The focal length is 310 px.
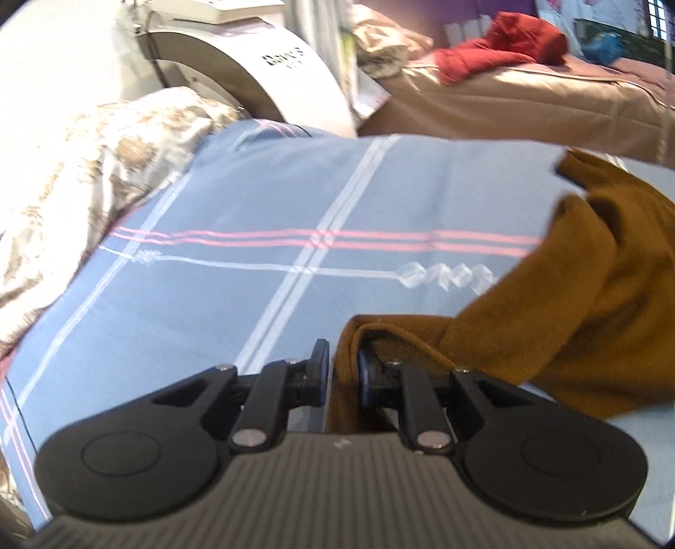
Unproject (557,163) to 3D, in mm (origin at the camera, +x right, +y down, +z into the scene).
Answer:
(225, -115, 256)

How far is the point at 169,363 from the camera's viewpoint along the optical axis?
218 millimetres

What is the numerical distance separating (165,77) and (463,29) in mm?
1600

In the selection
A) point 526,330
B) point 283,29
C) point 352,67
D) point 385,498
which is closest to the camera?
point 385,498

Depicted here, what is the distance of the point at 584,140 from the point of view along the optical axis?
26.45 inches

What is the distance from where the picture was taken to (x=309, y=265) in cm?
25.4

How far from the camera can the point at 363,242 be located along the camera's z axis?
25.6cm

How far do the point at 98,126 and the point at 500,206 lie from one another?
1.945 feet

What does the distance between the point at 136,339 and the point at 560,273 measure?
0.340 metres

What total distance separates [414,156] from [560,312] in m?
0.245

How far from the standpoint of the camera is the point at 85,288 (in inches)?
13.35

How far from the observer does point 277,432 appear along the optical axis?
0.211 feet

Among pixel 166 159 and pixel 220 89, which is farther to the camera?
pixel 220 89

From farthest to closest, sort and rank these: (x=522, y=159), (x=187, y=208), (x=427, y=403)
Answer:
(x=187, y=208)
(x=522, y=159)
(x=427, y=403)

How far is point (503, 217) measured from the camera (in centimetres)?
23.4

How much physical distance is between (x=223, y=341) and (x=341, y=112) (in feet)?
2.554

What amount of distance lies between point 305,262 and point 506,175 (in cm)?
21.2

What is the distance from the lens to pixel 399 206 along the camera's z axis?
27.7 cm

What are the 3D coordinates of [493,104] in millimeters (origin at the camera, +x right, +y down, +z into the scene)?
(449, -498, 752)

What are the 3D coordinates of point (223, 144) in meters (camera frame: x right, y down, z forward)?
(-0.199, -0.220, 0.476)

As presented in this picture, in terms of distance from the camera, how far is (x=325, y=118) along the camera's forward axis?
28.66 inches

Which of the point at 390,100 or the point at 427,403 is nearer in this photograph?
the point at 427,403

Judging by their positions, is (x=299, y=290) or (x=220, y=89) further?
(x=220, y=89)
